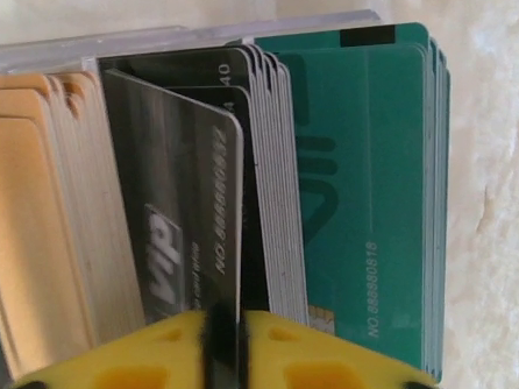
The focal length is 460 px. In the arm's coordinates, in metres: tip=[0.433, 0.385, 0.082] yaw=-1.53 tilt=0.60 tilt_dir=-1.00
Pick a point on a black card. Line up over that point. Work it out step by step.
Black card: pixel (184, 203)
Going straight down, the gripper lands at: (227, 332)
Error right in the picture ≈ -0.006 m
Error up in the picture ≈ 0.027 m
Picture right, in the arm's axes = (cos(yaw), sin(yaw)) = (cos(-1.53), sin(-1.53)) = (0.041, -0.999)
Picture up, in the arm's axes = (-sin(yaw), cos(yaw)) = (0.999, 0.041)
Move = error right × picture right + error up × picture up = -0.006 × (0.041, -0.999) + 0.027 × (0.999, 0.041) = (0.027, 0.007) m
New position = tip + move = (0.433, 0.385) + (0.027, 0.007) = (0.460, 0.392) m
Distance to move = √(0.027² + 0.007²) = 0.028 m
Already lined up (within 0.02 m)? 0.028 ≥ 0.02, so no
